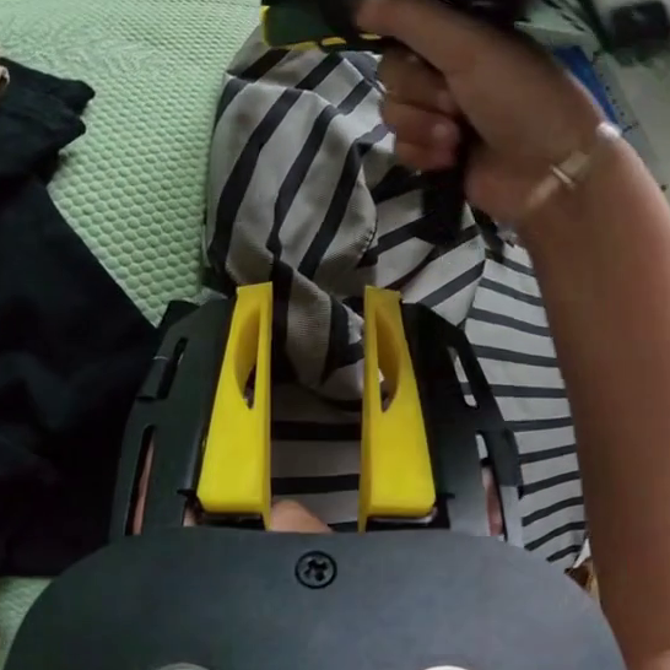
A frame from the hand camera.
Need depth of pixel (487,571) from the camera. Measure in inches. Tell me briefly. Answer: Looking through the camera, pixel (487,571) is about 2 inches away.
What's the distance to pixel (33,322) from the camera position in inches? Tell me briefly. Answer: Seen from the camera, pixel (33,322) lies at a depth of 5 inches.
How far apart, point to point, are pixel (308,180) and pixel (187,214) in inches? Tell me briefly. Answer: Pixel (187,214) lies at a distance from pixel (308,180) of about 3 inches.
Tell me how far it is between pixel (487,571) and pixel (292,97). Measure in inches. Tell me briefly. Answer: The segment joining pixel (487,571) and pixel (292,97) has a length of 10 inches.
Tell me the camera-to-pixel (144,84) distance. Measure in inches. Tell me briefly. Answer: The distance between the lens and pixel (144,84) is 7 inches.
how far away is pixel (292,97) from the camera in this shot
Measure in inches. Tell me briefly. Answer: Pixel (292,97) appears at a camera distance of 8 inches.
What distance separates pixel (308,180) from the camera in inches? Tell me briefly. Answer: Seen from the camera, pixel (308,180) lies at a depth of 8 inches.
